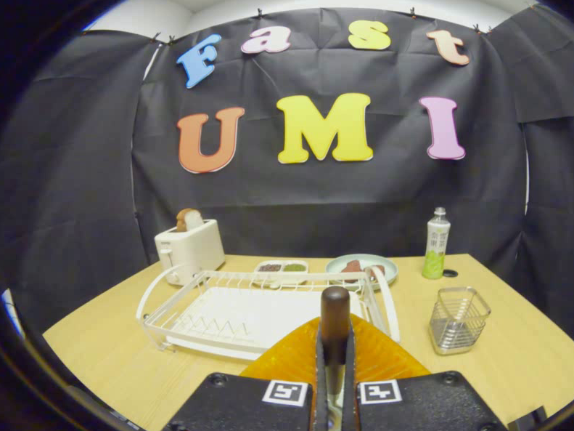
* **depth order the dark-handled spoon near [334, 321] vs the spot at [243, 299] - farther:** spot at [243, 299]
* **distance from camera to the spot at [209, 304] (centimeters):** 47.1
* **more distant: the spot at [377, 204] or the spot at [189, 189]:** spot at [189, 189]
